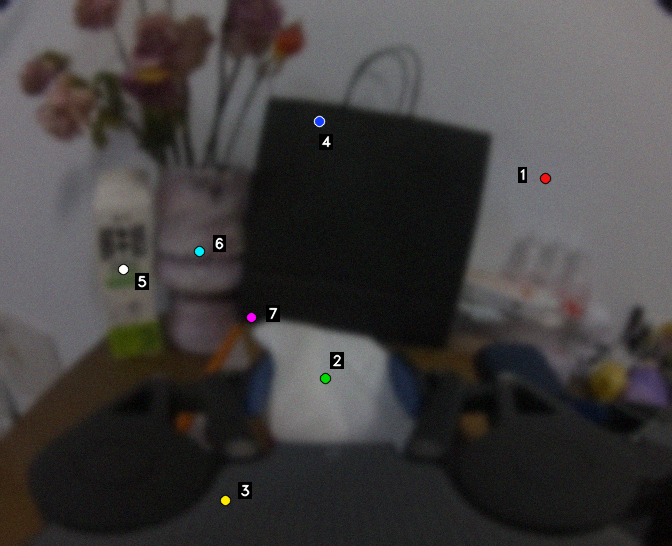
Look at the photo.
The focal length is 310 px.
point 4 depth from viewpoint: 30.4 centimeters.
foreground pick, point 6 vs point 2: Point 2.
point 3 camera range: 4.2 centimeters.
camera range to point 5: 30.7 centimeters.
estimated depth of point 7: 36.6 centimeters.
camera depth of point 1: 40.7 centimeters.
